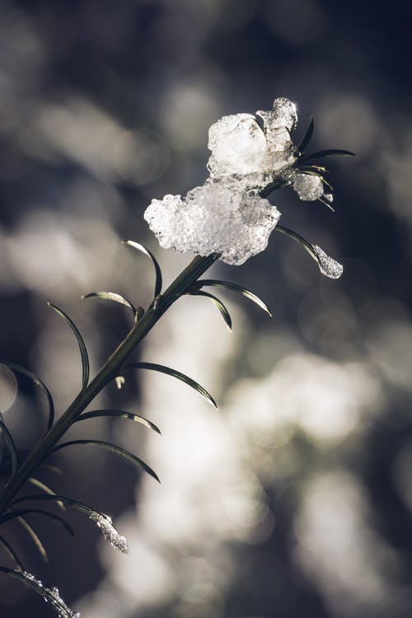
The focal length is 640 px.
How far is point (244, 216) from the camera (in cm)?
12.6
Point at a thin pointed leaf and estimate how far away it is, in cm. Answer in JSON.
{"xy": [112, 450], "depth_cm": 13.0}
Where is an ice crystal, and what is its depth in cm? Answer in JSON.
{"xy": [236, 188], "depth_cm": 12.5}
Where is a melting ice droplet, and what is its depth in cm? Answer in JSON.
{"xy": [110, 531], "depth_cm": 12.4}
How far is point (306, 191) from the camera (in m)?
0.130
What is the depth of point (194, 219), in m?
0.126
